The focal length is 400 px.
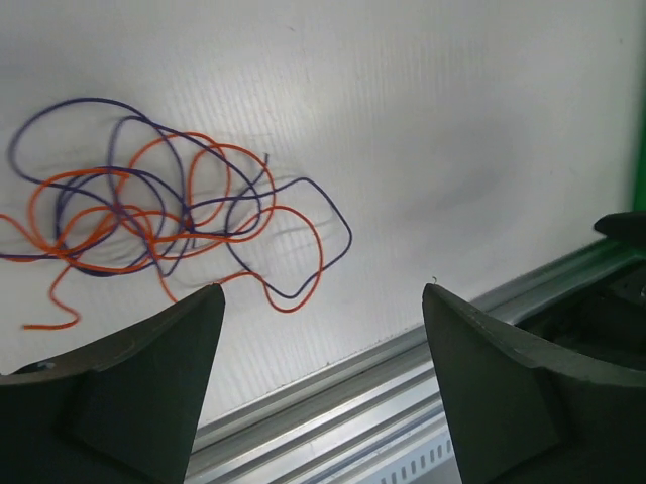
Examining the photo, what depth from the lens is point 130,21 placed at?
0.187m

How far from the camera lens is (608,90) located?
30.7 centimetres

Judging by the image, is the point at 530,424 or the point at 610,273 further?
the point at 610,273

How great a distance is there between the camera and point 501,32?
0.255 meters

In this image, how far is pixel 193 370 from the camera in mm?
118

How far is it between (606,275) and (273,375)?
14.26 inches

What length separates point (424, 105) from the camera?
0.826ft

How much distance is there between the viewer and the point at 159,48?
0.194 metres

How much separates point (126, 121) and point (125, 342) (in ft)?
0.485

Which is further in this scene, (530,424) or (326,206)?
(326,206)

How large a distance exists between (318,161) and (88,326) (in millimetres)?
162

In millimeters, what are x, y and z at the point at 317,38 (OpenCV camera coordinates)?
(2, -120, 217)

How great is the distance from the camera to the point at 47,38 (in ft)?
0.583

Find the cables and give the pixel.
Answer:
(162, 217)

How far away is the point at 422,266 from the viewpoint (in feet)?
0.964

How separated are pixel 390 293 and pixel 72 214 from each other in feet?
0.680

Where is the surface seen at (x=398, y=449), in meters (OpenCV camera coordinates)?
(0.077, 0.178, 0.351)

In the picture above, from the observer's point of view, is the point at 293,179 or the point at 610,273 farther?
the point at 610,273
